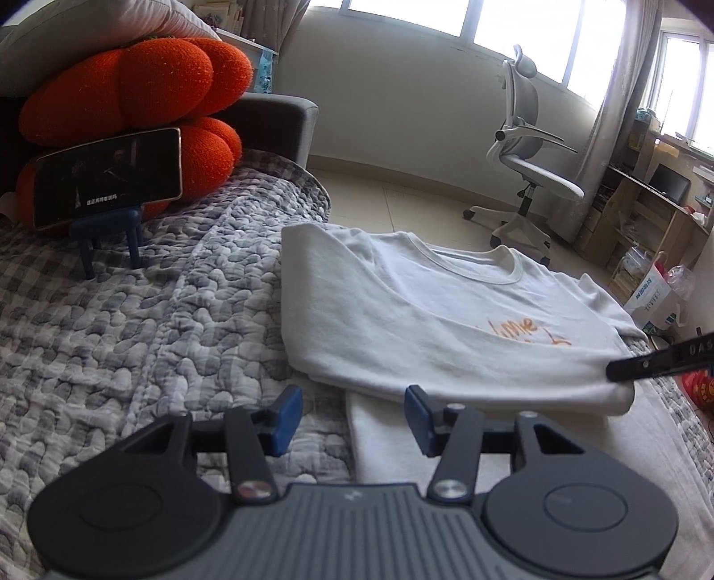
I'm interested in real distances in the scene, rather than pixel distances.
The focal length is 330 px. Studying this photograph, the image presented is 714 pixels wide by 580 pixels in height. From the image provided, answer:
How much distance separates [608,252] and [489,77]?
1.469m

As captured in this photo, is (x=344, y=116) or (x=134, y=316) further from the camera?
(x=344, y=116)

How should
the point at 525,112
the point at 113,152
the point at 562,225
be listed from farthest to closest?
1. the point at 562,225
2. the point at 525,112
3. the point at 113,152

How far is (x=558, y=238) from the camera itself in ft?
6.853

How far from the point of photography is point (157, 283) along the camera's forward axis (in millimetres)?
258

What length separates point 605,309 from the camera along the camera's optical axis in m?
0.383

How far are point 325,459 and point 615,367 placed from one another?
0.243 metres

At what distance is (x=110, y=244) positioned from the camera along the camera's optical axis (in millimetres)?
288

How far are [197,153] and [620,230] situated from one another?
2.522 metres

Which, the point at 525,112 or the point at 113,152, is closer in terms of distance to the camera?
the point at 113,152

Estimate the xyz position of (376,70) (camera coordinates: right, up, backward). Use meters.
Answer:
(0.151, 1.459, -1.601)

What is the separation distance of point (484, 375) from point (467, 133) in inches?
83.43

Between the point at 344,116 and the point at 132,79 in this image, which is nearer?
the point at 132,79

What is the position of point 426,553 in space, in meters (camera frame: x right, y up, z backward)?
(0.012, -0.038, -0.043)

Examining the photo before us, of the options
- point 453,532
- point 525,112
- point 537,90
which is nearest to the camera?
point 453,532

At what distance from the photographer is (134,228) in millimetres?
251

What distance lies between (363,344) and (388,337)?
0.067 ft

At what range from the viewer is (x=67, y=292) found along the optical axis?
0.737 feet

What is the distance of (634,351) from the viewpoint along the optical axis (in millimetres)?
320

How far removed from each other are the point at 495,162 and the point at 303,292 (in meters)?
1.614

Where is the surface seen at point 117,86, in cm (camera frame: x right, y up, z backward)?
(-25.6, 24.9, -23.0)

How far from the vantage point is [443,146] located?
1.893 metres

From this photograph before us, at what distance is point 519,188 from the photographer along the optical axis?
6.580 feet
